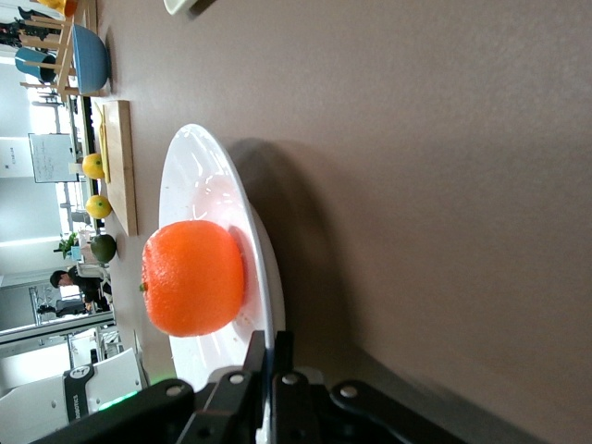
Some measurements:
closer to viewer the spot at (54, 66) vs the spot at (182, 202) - The spot at (182, 202).
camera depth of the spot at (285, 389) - 0.112 metres.
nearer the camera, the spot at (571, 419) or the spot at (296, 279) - The spot at (571, 419).
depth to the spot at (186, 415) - 0.106 metres.
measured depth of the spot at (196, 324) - 0.203 metres.
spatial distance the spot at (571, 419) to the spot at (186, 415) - 0.104 metres.
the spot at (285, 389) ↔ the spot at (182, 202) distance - 0.197 metres.
